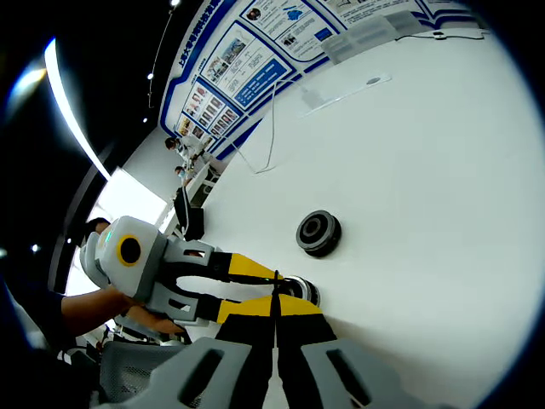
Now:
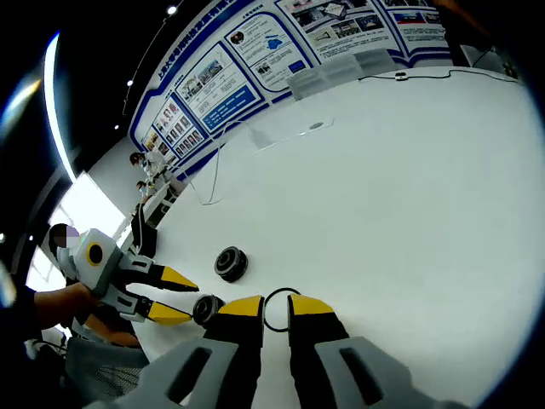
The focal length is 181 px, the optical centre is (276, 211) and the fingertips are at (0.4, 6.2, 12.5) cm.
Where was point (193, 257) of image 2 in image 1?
[253, 232]
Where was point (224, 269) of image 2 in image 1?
[314, 241]
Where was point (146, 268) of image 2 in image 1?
[204, 259]
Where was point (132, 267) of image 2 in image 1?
[184, 258]
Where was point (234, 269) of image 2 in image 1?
[329, 240]
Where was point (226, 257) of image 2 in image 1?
[316, 225]
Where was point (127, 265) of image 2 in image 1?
[176, 256]
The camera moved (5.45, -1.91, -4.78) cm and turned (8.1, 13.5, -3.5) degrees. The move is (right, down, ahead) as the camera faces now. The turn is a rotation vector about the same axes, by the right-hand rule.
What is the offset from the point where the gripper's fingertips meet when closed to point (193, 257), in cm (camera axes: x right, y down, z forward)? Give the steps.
Match in image 1: (253, 232)
Lens distortion: too large to triangulate
Estimated depth: about 29.7 cm
Right of the camera: about -15.0 cm
Down from the camera: about 8.4 cm
From the fingertips = (right, down, depth) - fingertips = (-15.0, 8.4, 29.7) - (0.4, 6.2, 12.5) = (-15.4, 2.2, 17.2) cm
Would the fingertips close on that exact spot? no
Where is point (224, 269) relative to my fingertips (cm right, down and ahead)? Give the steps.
Match in image 1: (314, 241)
Lens distortion: too large to triangulate
Estimated depth: about 19.7 cm
Right of the camera: about -6.0 cm
Down from the camera: about 6.8 cm
From the fingertips = (right, down, depth) - fingertips = (-6.0, 6.8, 19.7) - (0.4, 6.2, 12.5) = (-6.4, 0.6, 7.2) cm
Would the fingertips close on that exact spot? no
